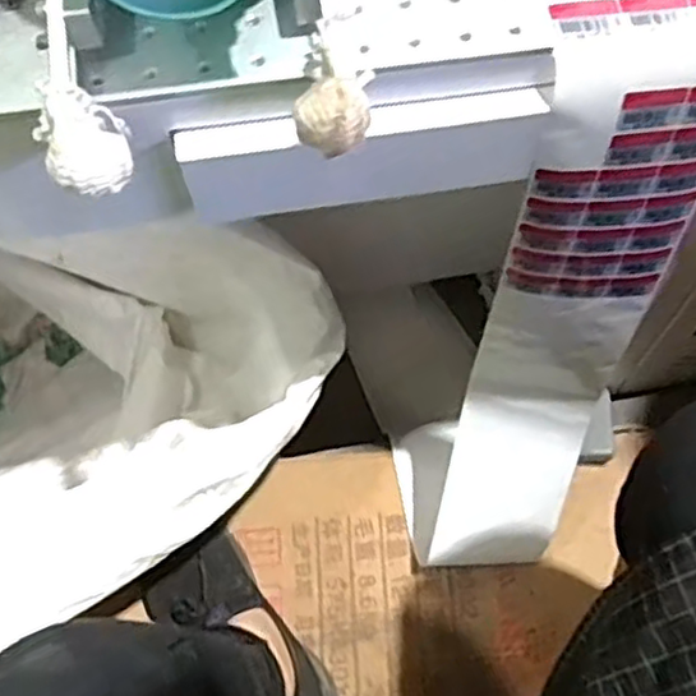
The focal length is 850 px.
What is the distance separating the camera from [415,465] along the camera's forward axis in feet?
2.860

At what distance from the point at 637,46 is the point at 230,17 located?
0.645 feet

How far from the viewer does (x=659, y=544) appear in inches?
16.56

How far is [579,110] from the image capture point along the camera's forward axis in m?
0.409

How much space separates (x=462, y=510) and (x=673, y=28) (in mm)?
480

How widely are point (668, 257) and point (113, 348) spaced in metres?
0.587

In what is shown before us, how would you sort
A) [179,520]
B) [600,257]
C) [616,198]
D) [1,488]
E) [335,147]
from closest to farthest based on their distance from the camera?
[335,147] < [616,198] < [600,257] < [179,520] < [1,488]

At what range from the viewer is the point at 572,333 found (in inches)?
23.84

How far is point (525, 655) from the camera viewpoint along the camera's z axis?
2.658ft

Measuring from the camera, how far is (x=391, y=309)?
1.078m

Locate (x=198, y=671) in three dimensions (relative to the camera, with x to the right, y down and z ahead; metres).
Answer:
(-0.075, 0.163, 0.445)

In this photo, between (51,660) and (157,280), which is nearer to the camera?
(51,660)

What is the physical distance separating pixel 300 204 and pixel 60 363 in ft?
2.067

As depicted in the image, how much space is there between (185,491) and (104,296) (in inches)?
11.17

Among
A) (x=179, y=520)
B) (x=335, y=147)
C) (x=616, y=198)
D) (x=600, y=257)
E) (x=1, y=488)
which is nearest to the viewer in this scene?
(x=335, y=147)

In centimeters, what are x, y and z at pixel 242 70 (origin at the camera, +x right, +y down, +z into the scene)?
(-4.9, -12.8, 38.7)

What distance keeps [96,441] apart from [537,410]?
0.452m

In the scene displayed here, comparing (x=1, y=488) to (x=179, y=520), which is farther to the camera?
(x=1, y=488)

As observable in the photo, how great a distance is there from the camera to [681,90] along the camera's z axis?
41.1 cm

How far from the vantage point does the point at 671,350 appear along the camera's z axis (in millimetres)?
830

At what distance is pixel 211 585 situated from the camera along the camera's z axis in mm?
756

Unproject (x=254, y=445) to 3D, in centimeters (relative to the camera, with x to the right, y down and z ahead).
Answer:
(-7.3, 7.5, 68.1)
